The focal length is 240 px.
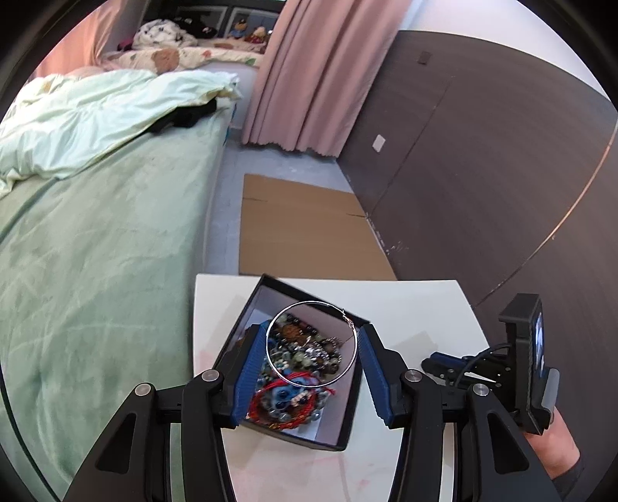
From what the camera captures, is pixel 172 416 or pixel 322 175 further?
pixel 322 175

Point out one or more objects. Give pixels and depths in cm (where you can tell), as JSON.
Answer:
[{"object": "open black box", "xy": [348, 406], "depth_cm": 15.6}, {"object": "green cover", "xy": [97, 270]}, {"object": "large thin silver hoop earring", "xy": [309, 302]}, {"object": "dark wall panel", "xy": [483, 174], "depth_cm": 61.9}]

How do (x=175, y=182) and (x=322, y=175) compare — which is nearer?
(x=175, y=182)

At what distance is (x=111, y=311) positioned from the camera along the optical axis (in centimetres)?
17.1

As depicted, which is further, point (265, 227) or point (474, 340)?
point (265, 227)

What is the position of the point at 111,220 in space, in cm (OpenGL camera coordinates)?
(-26.8, 6.5, -23.3)

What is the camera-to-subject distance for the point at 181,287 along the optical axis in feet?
0.754

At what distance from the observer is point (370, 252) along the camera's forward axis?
109.9cm

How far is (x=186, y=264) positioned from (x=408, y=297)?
0.304 meters

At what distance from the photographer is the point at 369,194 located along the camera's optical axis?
128.1 centimetres

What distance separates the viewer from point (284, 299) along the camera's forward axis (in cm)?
20.9

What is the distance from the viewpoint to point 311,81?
106.3 centimetres

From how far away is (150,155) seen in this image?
346 mm

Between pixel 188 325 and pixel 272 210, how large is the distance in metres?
0.902

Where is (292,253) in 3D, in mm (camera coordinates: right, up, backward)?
(-70, 58, -933)

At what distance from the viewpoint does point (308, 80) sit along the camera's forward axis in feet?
3.477

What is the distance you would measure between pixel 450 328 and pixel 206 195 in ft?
1.492

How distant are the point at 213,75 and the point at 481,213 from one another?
957 mm
